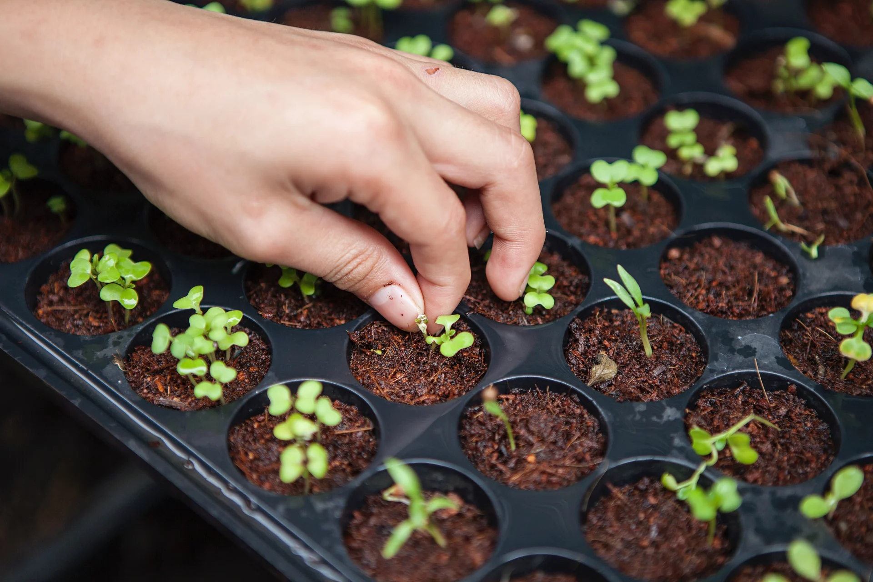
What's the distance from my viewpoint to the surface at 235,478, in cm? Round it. 33 centimeters
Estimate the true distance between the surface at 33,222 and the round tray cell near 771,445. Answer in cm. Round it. 26 centimeters
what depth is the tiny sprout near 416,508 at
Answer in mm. 306 millimeters
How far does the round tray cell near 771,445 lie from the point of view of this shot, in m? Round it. 0.34 meters
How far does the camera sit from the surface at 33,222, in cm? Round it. 40 centimeters
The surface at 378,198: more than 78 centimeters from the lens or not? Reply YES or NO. NO
